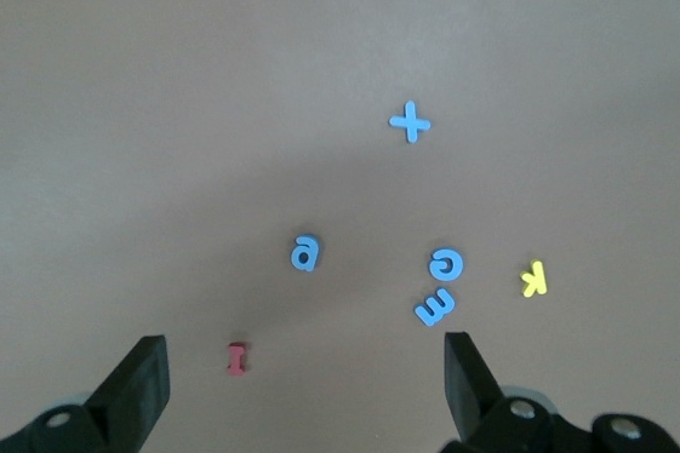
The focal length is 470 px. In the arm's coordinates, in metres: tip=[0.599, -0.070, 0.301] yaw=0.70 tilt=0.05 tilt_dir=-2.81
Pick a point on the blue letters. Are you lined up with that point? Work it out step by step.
Blue letters: pixel (444, 305)
Going straight down, the gripper lands at: (339, 201)
Offset right in the image ≈ 0.102 m
Offset up in the image ≈ -0.104 m
Image right, in the arm's axes = (cos(yaw), sin(yaw)) = (cos(0.70), sin(0.70)) = (0.765, 0.644)
Image up, in the arm's axes = (-sin(yaw), cos(yaw)) = (-0.644, 0.765)
Move = offset right * image right + offset up * image up = 0.102 * (0.765, 0.644) + (-0.104) * (-0.644, 0.765) = (0.145, -0.014) m
Target = tip + move = (0.599, -0.070) + (0.145, -0.014) = (0.744, -0.084) m
Distance to move = sqrt(0.145^2 + (-0.014)^2) = 0.146 m
Lined up (within 0.02 m)? 0.146 >= 0.02, so no
